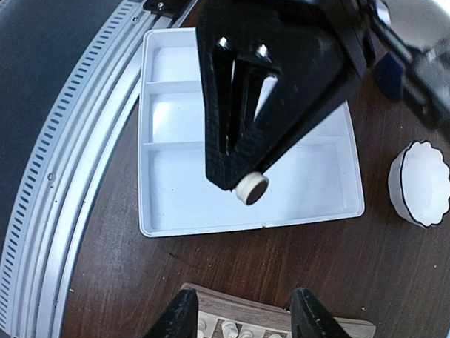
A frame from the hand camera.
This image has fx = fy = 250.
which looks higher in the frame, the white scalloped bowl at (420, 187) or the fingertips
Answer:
the white scalloped bowl at (420, 187)
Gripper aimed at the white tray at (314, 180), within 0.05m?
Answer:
no
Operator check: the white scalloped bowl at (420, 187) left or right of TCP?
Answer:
right
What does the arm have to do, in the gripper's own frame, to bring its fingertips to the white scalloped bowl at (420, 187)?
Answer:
304mm right, then 86mm down, then 249mm forward
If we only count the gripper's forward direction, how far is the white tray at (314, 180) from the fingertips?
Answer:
233mm
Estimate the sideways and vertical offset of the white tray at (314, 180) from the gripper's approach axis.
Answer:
98mm right, then 61mm down
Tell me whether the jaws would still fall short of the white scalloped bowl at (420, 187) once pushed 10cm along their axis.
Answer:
yes
